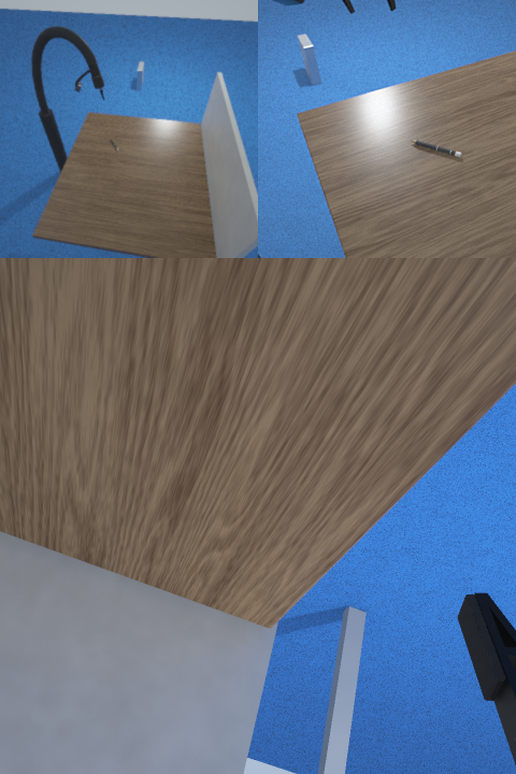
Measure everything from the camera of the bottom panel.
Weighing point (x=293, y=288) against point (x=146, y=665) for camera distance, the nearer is point (x=293, y=288).
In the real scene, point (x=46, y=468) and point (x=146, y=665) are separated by 273 millimetres, point to point.
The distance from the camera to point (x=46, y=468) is 557 millimetres.
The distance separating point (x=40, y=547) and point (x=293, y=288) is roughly 516 millimetres.
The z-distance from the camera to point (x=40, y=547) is 712 millimetres.
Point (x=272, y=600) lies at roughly 676 millimetres from the camera.
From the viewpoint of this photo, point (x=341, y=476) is 462 millimetres away.
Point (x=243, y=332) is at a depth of 368 millimetres.
